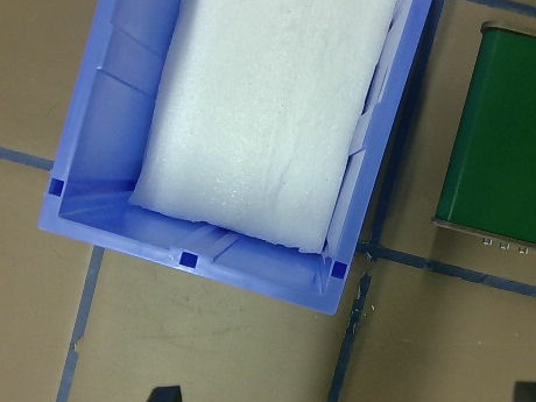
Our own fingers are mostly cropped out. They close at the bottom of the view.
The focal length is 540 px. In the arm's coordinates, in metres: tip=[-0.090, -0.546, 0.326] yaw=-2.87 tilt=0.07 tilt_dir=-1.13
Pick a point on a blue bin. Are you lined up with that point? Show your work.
Blue bin: at (86, 207)
Where the gripper would land: (324, 277)
Offset right in the image ~ -0.165 m
Offset up in the image ~ 0.047 m
Image right, in the arm's axes = (cos(yaw), sin(yaw)) = (cos(-2.87), sin(-2.87)) = (-0.963, -0.268)
Image up, in the arm's axes = (-sin(yaw), cos(yaw)) = (0.268, -0.963)
Move = offset right * image right + offset up * image up = -0.165 * (-0.963, -0.268) + 0.047 * (0.268, -0.963) = (0.171, -0.001) m
Target = tip + move = (-0.090, -0.546) + (0.171, -0.001) = (0.081, -0.547) m
Distance to move = sqrt(0.171**2 + (-0.001)**2) = 0.171 m
Lined up (within 0.02 m)? 0.171 >= 0.02, so no
